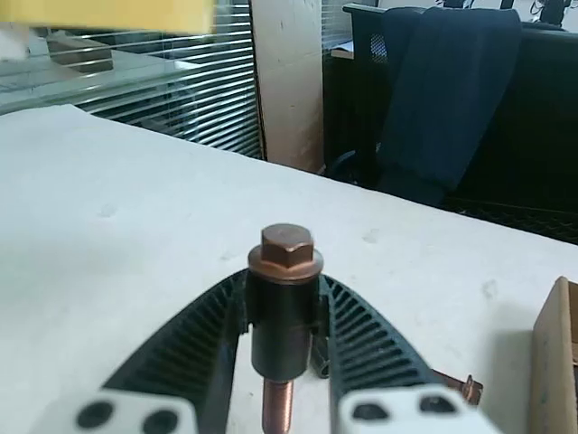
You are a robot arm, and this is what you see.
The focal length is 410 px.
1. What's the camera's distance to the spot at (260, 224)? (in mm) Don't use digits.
Three hundred ninety-two millimetres
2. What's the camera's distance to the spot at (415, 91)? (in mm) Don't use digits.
Four hundred eighty-seven millimetres
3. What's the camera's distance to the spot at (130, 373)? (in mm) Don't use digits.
Eighty-five millimetres
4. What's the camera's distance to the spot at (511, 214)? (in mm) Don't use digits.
Six hundred fifty-six millimetres
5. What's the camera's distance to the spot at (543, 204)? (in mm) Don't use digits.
Six hundred forty-one millimetres
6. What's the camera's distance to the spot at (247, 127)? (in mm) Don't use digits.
One thousand four hundred millimetres
